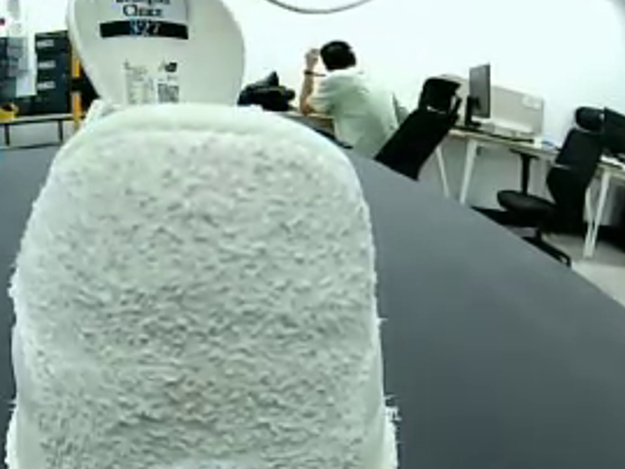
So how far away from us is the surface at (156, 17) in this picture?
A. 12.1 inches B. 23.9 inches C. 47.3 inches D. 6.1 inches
D. 6.1 inches
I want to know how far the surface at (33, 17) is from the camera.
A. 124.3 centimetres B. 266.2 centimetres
B. 266.2 centimetres
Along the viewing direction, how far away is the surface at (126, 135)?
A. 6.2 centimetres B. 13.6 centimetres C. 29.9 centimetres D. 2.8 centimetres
A. 6.2 centimetres
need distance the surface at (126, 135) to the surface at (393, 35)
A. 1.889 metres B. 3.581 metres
B. 3.581 metres
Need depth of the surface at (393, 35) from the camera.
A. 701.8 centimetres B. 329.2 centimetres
B. 329.2 centimetres
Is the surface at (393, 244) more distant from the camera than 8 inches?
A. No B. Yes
B. Yes
